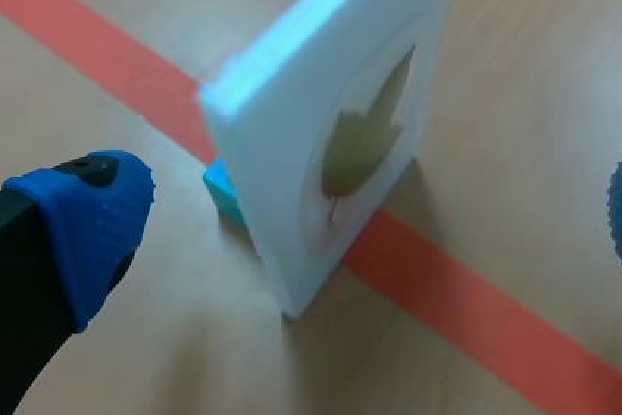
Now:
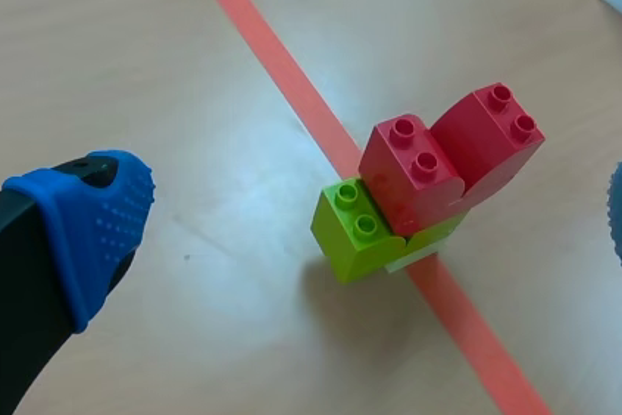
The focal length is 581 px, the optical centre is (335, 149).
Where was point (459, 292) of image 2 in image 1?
[481, 291]
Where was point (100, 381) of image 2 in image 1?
out of view
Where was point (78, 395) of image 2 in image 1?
out of view
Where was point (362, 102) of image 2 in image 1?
[195, 19]
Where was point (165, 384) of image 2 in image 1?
out of view
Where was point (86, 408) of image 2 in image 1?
out of view
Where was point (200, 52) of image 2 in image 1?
out of view
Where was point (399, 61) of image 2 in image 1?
out of view
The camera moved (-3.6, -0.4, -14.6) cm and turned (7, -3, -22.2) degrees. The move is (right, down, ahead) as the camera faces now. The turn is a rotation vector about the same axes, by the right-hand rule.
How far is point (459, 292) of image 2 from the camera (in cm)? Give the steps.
Match in image 1: (481, 291)
Lens distortion: small
Without the rotation = (481, 291) rotated by (-7, 3, 22.2) degrees = (438, 424)
Parallax in y = 424 - 292 = 132 px
Pixels from centre = 424 - 149 = 275 px
Depth = (focal length * move down - pixels from centre * move ahead) / parallax = (581 * (-0.4) - 275 * (-14.6)) / 132 = (-232.4 - (-4015)) / 132 = 3782.6 / 132 = 28.7 cm
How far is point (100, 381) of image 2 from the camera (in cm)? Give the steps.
Match in image 1: out of view, so can't triangulate
Estimated depth ≈ 23.8 cm
